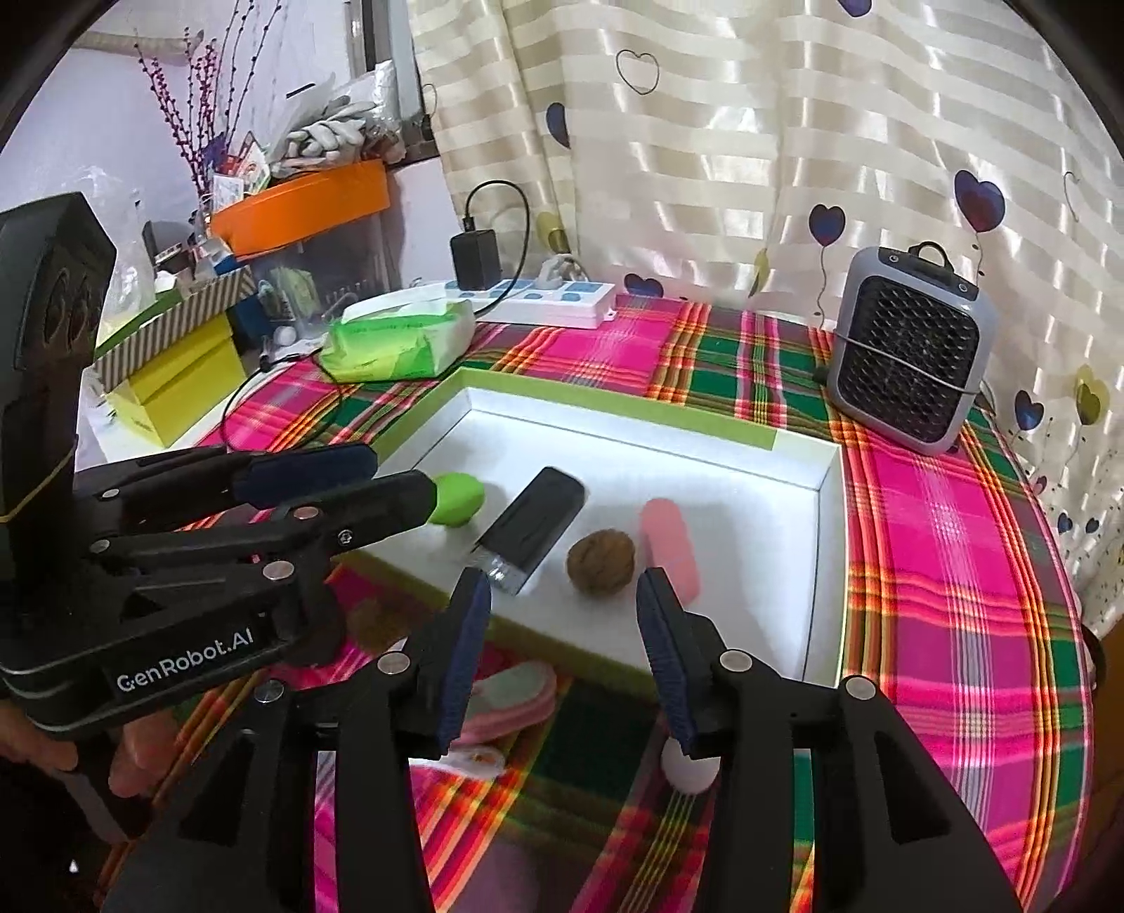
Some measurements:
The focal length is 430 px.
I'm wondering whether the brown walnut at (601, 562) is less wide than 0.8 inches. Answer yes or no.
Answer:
no
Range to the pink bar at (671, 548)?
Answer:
Around 17.6 centimeters.
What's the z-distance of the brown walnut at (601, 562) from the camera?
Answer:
About 17.6 centimeters.
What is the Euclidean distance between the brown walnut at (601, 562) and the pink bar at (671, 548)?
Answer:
I'd say 3.0 centimeters.
